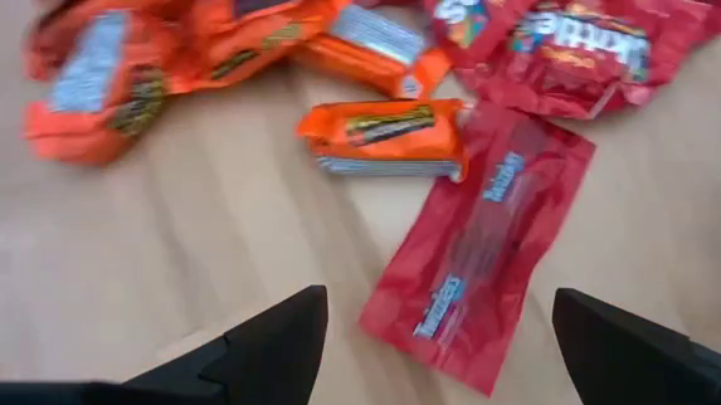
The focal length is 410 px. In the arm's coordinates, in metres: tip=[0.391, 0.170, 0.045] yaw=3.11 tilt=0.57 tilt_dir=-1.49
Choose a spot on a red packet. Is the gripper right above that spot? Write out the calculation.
Red packet: pixel (443, 308)
Going straight down, the gripper lands at: (441, 303)
Offset right in the image ≈ 0.001 m
Offset up in the image ≈ -0.002 m
Image right, in the arm's axes = (cos(yaw), sin(yaw)) = (cos(3.11), sin(3.11)) = (-1.000, 0.032)
Image up, in the arm's axes = (-sin(yaw), cos(yaw)) = (-0.032, -1.000)
Move = offset right × image right + offset up × image up = 0.001 × (-1.000, 0.032) + (-0.002) × (-0.032, -1.000) = (-0.001, 0.002) m
Target = tip + move = (0.391, 0.170) + (-0.001, 0.002) = (0.390, 0.172) m
Distance to move = √((-0.001)² + 0.002²) = 0.002 m
Lined up (within 0.02 m)? 0.002 < 0.02, so yes
